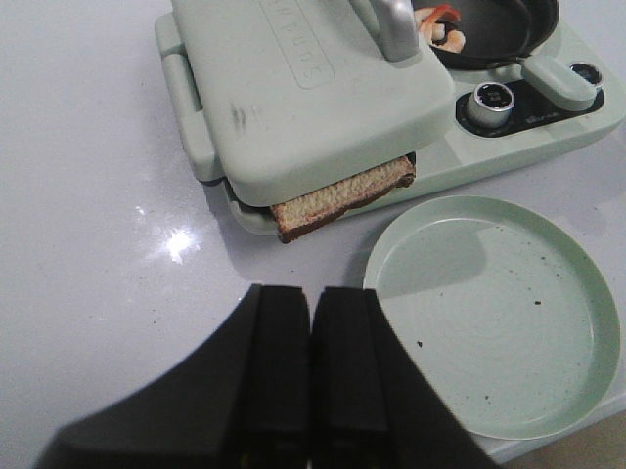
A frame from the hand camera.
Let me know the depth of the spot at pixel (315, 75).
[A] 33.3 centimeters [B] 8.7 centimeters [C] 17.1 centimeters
[A] 33.3 centimeters
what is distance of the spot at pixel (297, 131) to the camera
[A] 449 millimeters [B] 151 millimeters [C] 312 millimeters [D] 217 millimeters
[C] 312 millimeters
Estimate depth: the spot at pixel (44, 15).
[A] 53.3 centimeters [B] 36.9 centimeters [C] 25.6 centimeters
[A] 53.3 centimeters
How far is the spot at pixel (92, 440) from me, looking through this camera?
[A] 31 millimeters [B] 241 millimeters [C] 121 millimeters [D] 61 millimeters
[D] 61 millimeters
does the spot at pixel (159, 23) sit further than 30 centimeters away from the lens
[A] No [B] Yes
[B] Yes
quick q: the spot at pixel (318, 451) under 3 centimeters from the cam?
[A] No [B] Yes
[A] No
